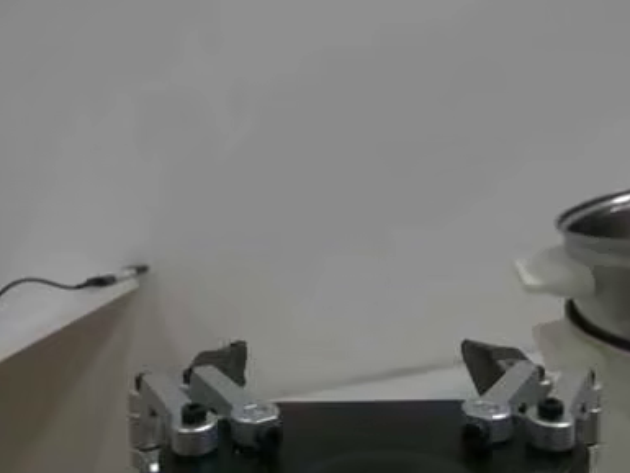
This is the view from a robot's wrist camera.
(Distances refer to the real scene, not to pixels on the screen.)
point-to-point distance pixel (130, 45)–pixel (349, 344): 20 in
pixel (629, 193) z distance from camera: 19 in
depth reading for pixel (349, 344): 29 in
farther from viewpoint pixel (586, 293) vs pixel (130, 45): pixel (130, 45)
lens-to-pixel (13, 339) distance: 20 in
pixel (200, 207) distance from lens: 29 in
camera depth of pixel (164, 277): 30 in
pixel (200, 207) → pixel (13, 339) length: 12 in
